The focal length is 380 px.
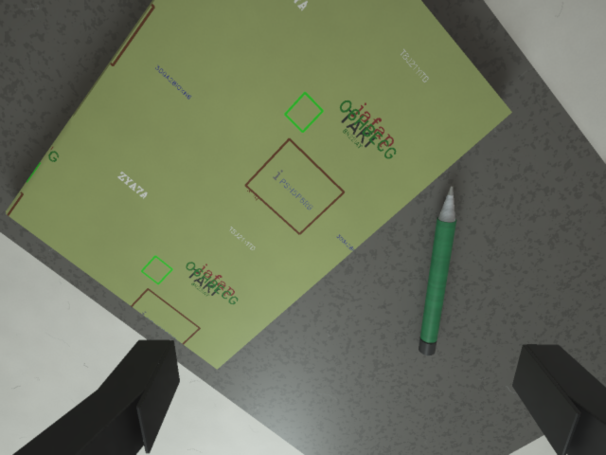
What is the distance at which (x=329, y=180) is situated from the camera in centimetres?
17.5

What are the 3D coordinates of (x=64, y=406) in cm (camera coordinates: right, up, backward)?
(-15.3, -11.5, -24.7)

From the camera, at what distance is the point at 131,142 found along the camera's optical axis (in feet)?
0.563

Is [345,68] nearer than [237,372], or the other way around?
[345,68]

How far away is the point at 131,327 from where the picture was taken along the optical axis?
0.726 ft

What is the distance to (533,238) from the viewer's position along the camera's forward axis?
191 mm

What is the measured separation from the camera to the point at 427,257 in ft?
0.647

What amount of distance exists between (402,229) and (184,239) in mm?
108

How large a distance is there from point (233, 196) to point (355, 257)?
6.9 centimetres

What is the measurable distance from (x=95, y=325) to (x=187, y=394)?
0.229 ft

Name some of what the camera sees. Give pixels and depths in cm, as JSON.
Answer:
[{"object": "book", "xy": [251, 154], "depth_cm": 17.1}, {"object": "pen", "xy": [437, 276], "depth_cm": 19.1}]

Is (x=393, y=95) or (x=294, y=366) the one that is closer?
(x=393, y=95)

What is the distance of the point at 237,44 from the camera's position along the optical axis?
0.155 m

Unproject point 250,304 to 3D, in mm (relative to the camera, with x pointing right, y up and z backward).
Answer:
(-28, -40, -201)

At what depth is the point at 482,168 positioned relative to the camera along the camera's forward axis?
0.179m

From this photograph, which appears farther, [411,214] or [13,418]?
[13,418]

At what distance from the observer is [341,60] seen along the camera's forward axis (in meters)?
0.156

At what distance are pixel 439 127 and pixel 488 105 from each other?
0.068 feet
